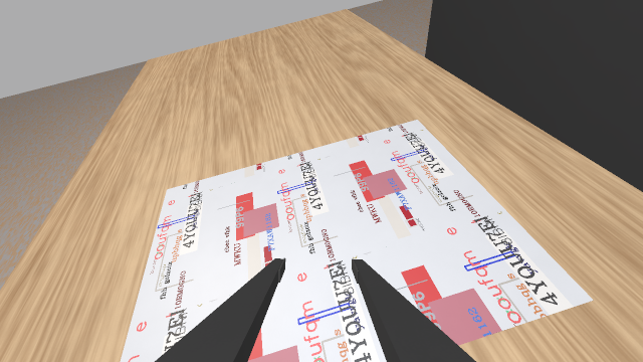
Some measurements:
depth from camera for the surface at <172, 190>
Measure in centimetres. Answer in a sentence.
Along the camera's viewing axis, the surface at <172, 190> is 27.6 cm out.
I'm trying to figure out if the surface at <12, 254> or the surface at <582, 223> is closer to the camera. Which? Answer in a sentence.
Checking the surface at <12, 254> against the surface at <582, 223>, the one with less depth is the surface at <582, 223>.
need distance the surface at <12, 254> to the surface at <201, 92>
Measure in centimetres. Answer in a sentence.
Going straight from the surface at <12, 254> to the surface at <201, 92> covers 208.7 cm.
how about the surface at <303, 151>, is it farther than 48 cm from the camera
Yes or no?
no
